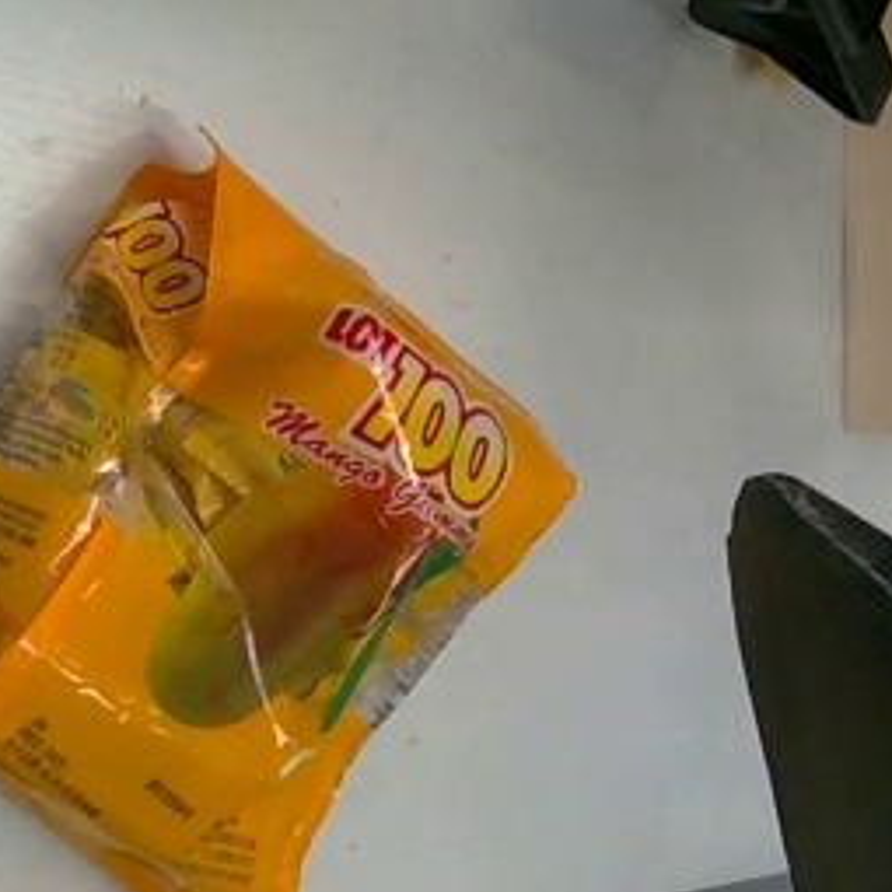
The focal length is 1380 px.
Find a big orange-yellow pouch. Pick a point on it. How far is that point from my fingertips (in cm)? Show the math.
Where the fingertips would meet: at (348, 499), depth ≈ 14.9 cm
Big orange-yellow pouch: at (257, 540), depth ≈ 32.8 cm
Ahead = object depth - fingertip depth = 32.8 - 14.9 = 17.9 cm
Right of the fingertips ≈ -2.8 cm
Down from the fingertips ≈ 3.0 cm
Distance = √(ahead² + right² + down²) = √(17.9² + (-2.8)² + 3.0²) = 18.4 cm
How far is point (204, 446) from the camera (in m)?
0.326
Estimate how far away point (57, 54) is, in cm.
34.3
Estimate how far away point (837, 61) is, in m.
0.415
